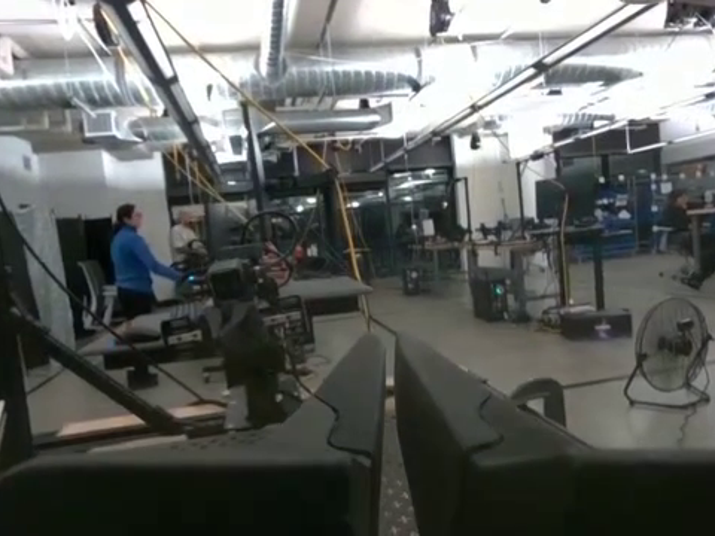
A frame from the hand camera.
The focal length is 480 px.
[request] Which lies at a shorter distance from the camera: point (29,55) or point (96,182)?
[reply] point (29,55)
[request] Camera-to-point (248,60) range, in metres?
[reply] 4.04 m
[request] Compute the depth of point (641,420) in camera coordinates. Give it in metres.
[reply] 2.57 m
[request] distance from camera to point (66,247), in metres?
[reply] 4.39 m
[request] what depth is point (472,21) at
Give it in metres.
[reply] 3.89 m
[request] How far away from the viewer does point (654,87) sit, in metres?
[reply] 4.94 m
